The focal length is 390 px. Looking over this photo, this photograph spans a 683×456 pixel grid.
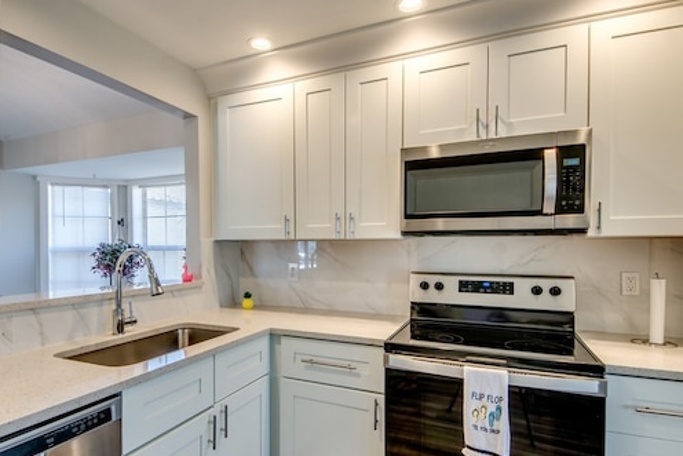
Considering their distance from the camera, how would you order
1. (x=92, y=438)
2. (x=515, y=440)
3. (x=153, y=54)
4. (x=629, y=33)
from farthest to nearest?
(x=153, y=54)
(x=629, y=33)
(x=515, y=440)
(x=92, y=438)

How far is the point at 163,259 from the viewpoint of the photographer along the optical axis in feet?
15.6

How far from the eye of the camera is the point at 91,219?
4643 mm

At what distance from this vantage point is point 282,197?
2305 millimetres

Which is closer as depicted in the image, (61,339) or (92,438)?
(92,438)

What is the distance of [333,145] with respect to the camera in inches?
86.3

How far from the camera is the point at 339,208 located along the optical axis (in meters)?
2.17

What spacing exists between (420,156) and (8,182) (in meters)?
4.60

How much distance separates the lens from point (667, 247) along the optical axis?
74.7 inches

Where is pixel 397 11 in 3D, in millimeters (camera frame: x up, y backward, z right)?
(1006, -1914, 255)

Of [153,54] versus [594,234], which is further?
[153,54]

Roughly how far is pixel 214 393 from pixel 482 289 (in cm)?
140

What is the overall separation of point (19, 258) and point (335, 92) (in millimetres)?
4273

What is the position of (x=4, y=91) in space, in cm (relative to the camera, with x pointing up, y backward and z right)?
(109, -307, -271)

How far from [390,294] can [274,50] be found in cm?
154

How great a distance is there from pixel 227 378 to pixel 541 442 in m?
1.25

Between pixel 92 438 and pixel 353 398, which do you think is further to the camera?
pixel 353 398

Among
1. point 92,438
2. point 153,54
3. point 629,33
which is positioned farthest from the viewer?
point 153,54

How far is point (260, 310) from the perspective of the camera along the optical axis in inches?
96.3

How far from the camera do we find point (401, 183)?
2003 mm

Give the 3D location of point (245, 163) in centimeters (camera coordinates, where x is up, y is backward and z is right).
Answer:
(39, -240, -59)

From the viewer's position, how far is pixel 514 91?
73.2 inches

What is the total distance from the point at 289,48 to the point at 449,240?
54.0 inches
